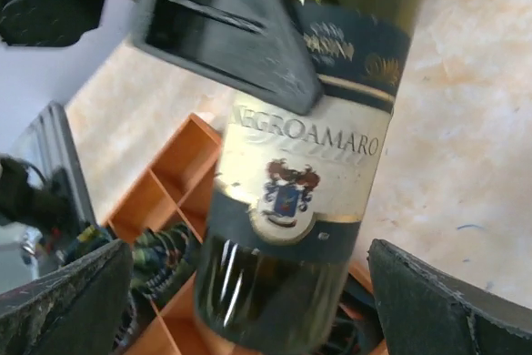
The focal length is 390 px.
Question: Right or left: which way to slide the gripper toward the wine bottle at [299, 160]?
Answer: Right

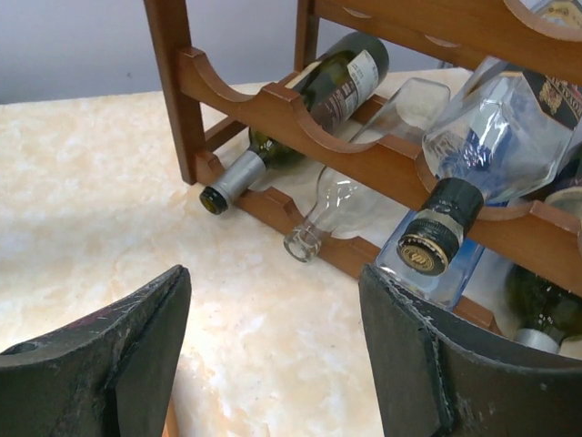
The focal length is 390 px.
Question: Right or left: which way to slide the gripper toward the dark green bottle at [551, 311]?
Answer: Right

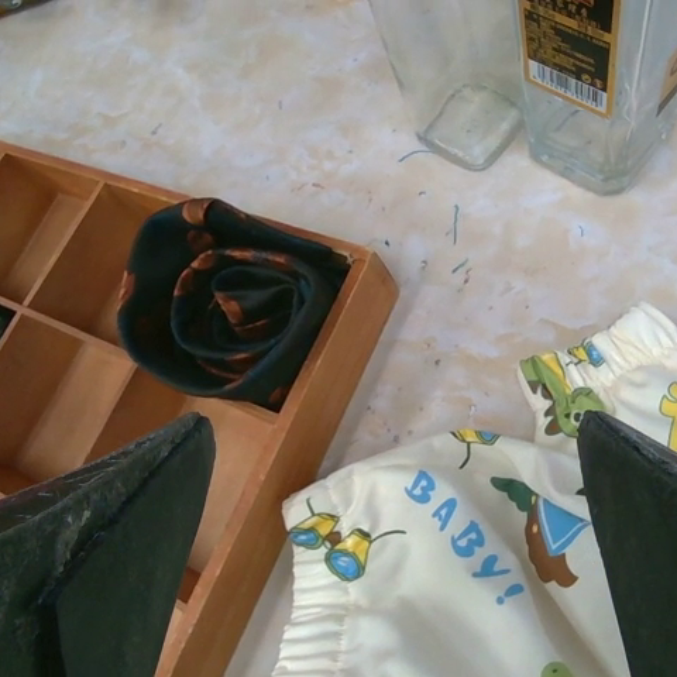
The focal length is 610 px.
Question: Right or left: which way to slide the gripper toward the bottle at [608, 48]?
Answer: Right

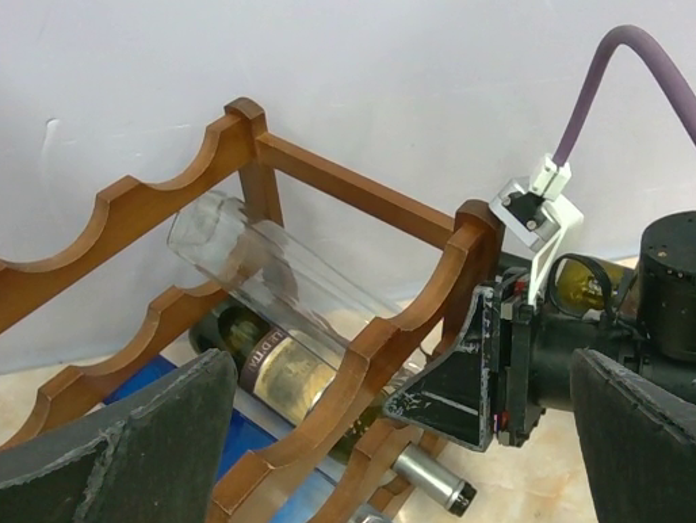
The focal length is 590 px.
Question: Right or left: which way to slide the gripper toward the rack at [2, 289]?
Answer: Left

